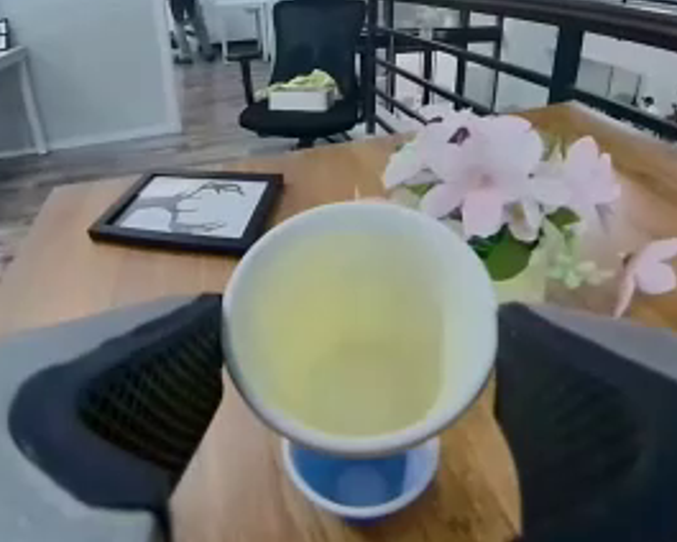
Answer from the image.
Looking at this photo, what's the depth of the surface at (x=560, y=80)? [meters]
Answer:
About 0.83m.
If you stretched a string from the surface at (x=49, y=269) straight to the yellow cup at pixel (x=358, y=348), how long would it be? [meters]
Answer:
Close to 0.43m.
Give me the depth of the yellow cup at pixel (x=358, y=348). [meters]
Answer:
0.11m, roughly.
